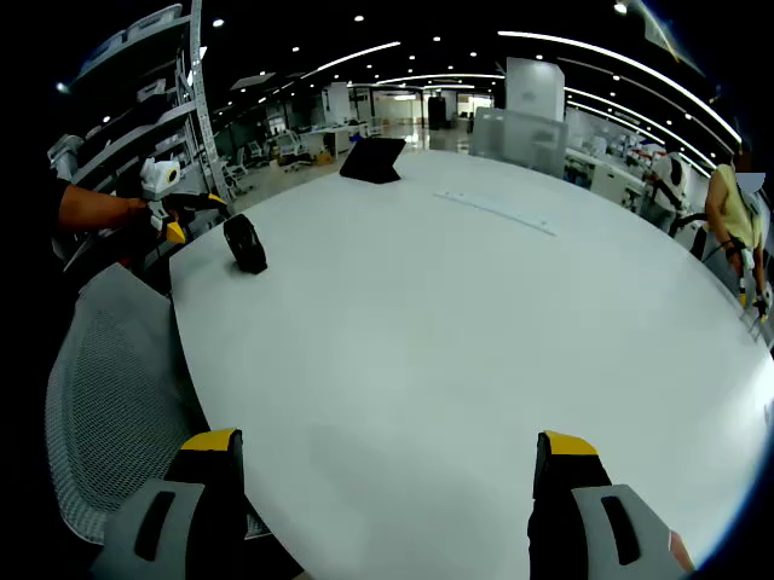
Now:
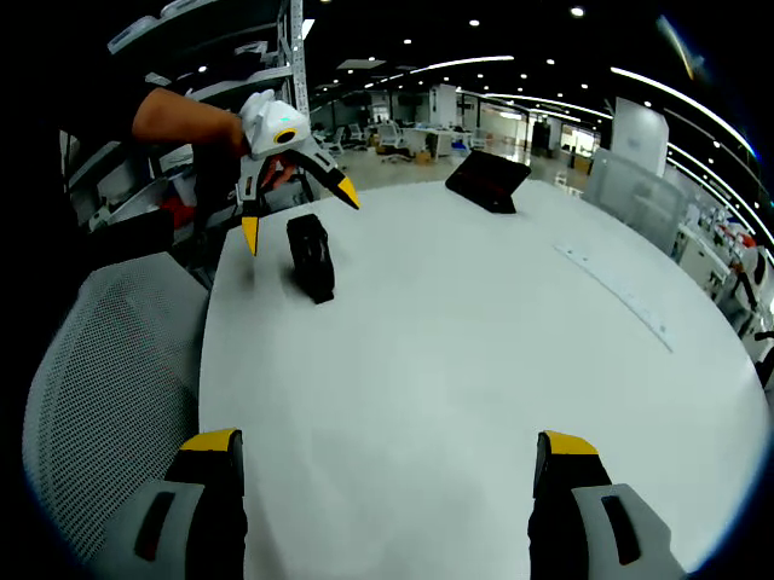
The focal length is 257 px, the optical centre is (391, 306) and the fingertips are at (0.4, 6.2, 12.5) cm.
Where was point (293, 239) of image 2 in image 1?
[231, 235]
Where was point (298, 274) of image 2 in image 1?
[238, 261]
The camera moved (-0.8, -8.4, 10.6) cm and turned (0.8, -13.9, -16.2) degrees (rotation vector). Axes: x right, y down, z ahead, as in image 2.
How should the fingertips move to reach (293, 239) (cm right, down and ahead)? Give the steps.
Match in image 1: (231, 235)
Lens distortion: too large to triangulate
Depth ≈ 29.3 cm
Right of the camera ≈ -12.1 cm
Down from the camera ≈ -8.3 cm
Offset = (right, down, depth) − fingertips = (-12.1, -8.3, 29.3) − (0.4, 6.2, 12.5) = (-12.5, -14.5, 16.8) cm
Between the fingers? no
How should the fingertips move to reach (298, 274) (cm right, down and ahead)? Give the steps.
Match in image 1: (238, 261)
Lens distortion: too large to triangulate
Depth ≈ 31.6 cm
Right of the camera ≈ -12.1 cm
Down from the camera ≈ -4.1 cm
Offset = (right, down, depth) − fingertips = (-12.1, -4.1, 31.6) − (0.4, 6.2, 12.5) = (-12.5, -10.3, 19.1) cm
Between the fingers? no
